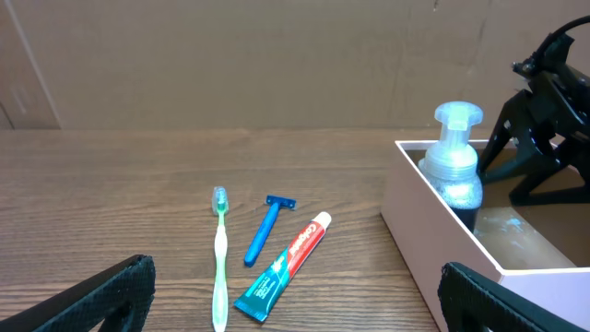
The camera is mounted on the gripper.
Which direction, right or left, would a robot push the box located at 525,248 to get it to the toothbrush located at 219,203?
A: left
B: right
A: left
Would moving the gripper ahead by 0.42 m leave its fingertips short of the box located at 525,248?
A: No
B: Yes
A: No
